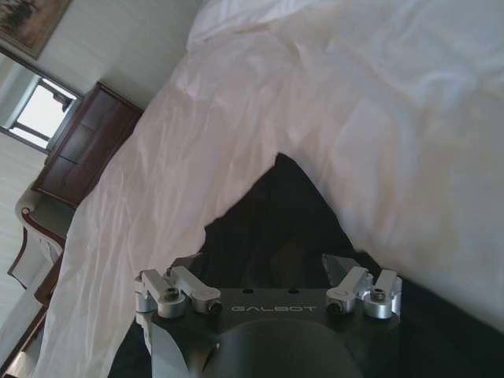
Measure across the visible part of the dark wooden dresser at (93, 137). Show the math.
Real span ≈ 108.5 cm
Edge pixels: (55, 197), (120, 96)
Apparent span = √((120 - 55)² + (197 - 96)²) = 120 px
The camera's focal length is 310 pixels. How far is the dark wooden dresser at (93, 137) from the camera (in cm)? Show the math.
Distance = focal length · real span / apparent span = 310 · 108.5 / 120 = 280.3 cm
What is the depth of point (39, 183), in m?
2.69
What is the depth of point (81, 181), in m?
2.81
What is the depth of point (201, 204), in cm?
54.2
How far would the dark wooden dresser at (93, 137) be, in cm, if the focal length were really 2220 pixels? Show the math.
Distance = focal length · real span / apparent span = 2220 · 108.5 / 120 = 2007.2 cm
